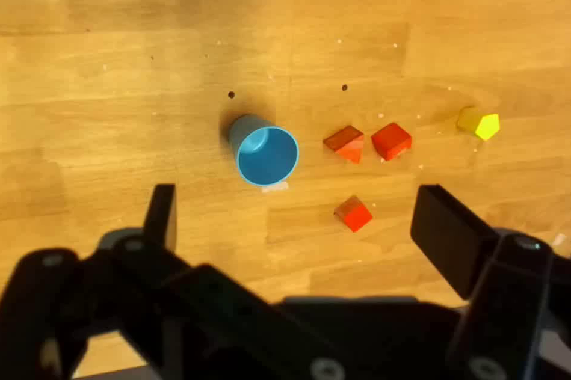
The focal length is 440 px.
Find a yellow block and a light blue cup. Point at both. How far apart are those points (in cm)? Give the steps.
Yellow block: pixel (479, 122), depth ≈ 64.3 cm
Light blue cup: pixel (265, 147), depth ≈ 59.9 cm
Difference in the image plane ≈ 31.8 cm
Depth difference = 64.3 − 59.9 = 4.4 cm
Straight-line distance = √(difference in the image plane² + depth difference²) = √(31.8² + 4.4²) = 32.1 cm
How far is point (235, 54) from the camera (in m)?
0.558
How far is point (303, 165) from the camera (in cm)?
63.5
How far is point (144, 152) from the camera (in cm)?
58.2
